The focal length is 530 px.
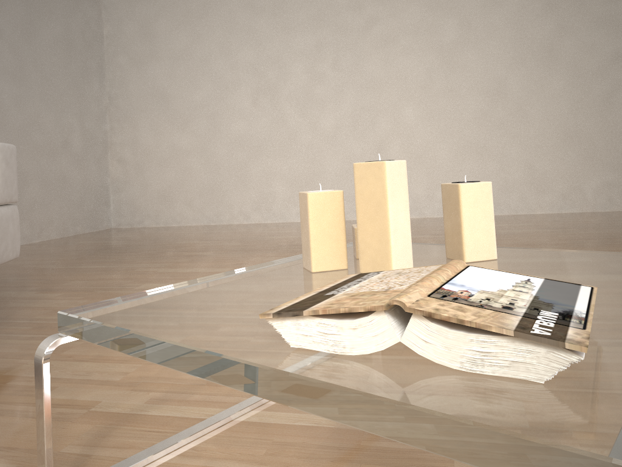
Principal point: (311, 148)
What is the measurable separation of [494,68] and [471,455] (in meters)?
4.23

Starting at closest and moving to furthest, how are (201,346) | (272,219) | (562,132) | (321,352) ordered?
(321,352) < (201,346) < (562,132) < (272,219)

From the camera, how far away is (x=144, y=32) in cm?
511

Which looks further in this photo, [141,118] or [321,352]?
[141,118]

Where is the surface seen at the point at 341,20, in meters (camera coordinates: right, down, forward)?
(0.27, -1.10, 4.60)

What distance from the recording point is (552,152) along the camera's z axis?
413cm

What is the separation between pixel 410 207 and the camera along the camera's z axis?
440 centimetres

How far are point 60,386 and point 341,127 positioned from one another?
3602 mm

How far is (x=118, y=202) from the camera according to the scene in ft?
16.8

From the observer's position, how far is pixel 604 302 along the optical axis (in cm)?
62

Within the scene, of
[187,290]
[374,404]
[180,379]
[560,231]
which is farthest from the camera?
[560,231]

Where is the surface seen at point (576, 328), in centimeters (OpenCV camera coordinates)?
(21, 14, 43)

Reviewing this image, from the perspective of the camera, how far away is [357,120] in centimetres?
454

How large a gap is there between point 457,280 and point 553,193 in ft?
13.0

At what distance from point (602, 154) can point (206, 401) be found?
154 inches

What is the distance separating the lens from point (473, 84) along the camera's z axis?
4302 millimetres

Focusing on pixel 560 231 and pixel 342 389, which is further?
pixel 560 231

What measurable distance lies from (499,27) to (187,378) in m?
3.88

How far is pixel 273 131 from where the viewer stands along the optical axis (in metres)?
4.73

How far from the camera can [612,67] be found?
4043 millimetres

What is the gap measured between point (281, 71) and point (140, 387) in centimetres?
382

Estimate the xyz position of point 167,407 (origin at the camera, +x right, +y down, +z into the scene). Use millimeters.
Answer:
(-268, 483, 993)

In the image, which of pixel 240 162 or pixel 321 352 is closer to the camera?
pixel 321 352
